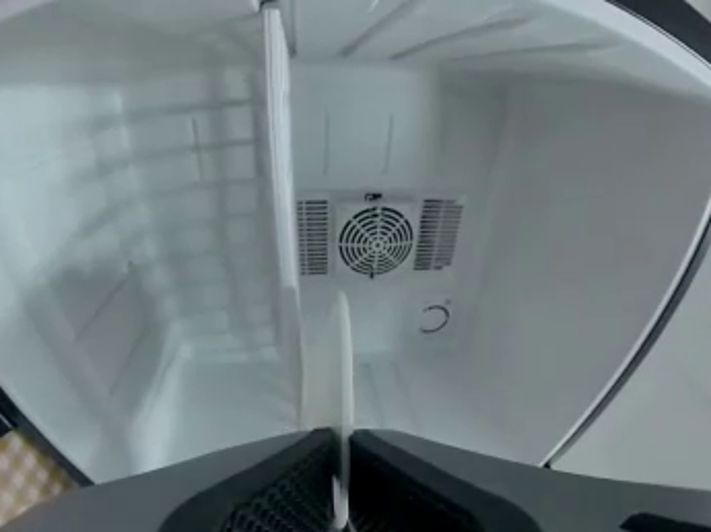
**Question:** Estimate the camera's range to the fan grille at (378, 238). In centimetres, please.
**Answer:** 32.0 cm

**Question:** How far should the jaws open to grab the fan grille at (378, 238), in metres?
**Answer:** 0.081 m

